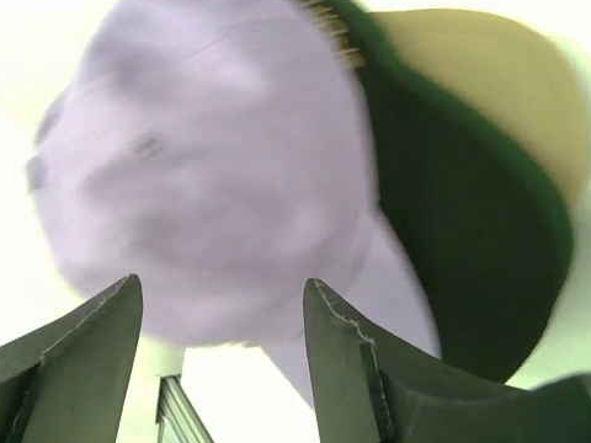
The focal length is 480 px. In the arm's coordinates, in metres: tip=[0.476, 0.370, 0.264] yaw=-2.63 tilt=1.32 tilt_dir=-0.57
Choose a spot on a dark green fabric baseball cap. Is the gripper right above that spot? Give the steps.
Dark green fabric baseball cap: pixel (452, 217)
Going straight down, the gripper lands at: (536, 296)
Offset right in the picture: about -0.009 m
Offset up in the picture: about 0.036 m
Picture right, in the arm's axes = (cos(yaw), sin(yaw)) = (cos(-2.63), sin(-2.63)) = (-0.872, -0.490)
Picture up, in the arm's axes = (-sin(yaw), cos(yaw)) = (0.490, -0.872)
Move = offset right * picture right + offset up * picture up = -0.009 * (-0.872, -0.490) + 0.036 * (0.490, -0.872) = (0.025, -0.027) m
New position = tip + move = (0.476, 0.370) + (0.025, -0.027) = (0.501, 0.343) m
Distance to move = sqrt(0.025^2 + (-0.027)^2) = 0.037 m
Lined up (within 0.02 m)? 0.037 >= 0.02, so no
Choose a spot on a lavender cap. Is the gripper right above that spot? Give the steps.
Lavender cap: pixel (205, 167)
Going straight down, the gripper lands at: (536, 296)
Offset right in the picture: about -0.029 m
Offset up in the picture: about 0.047 m
Picture right, in the arm's axes = (cos(yaw), sin(yaw)) = (cos(-2.63), sin(-2.63)) = (-0.872, -0.490)
Picture up, in the arm's axes = (-sin(yaw), cos(yaw)) = (0.490, -0.872)
Move = offset right * picture right + offset up * picture up = -0.029 * (-0.872, -0.490) + 0.047 * (0.490, -0.872) = (0.048, -0.027) m
New position = tip + move = (0.476, 0.370) + (0.048, -0.027) = (0.524, 0.343) m
Distance to move = sqrt(0.048^2 + (-0.027)^2) = 0.055 m
Lined up (within 0.02 m)? 0.055 >= 0.02, so no
